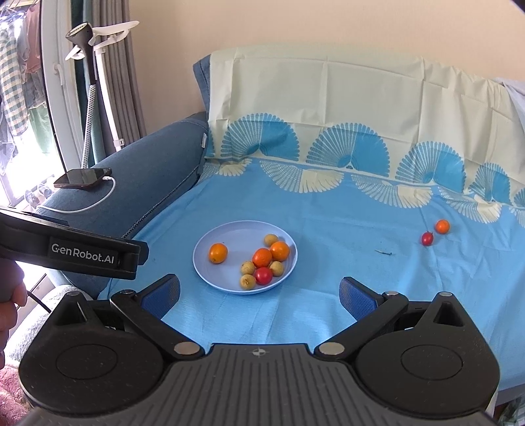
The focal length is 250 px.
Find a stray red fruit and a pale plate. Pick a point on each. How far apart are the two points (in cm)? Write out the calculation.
Stray red fruit: at (427, 238), depth ≈ 46.4 cm
Pale plate: at (226, 236), depth ≈ 51.9 cm
Gap in the image plane ≈ 45.0 cm
Depth gap = 51.9 - 46.4 = 5.5 cm
Distance = √(gap in the image plane² + depth gap²) = √(45.0² + 5.5²) = 45.3 cm
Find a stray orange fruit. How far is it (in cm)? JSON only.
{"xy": [442, 226], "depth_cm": 48.2}
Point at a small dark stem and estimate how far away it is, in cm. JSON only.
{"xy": [384, 253], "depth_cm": 46.5}
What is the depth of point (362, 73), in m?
0.61
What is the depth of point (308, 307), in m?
0.38
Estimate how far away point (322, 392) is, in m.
0.04
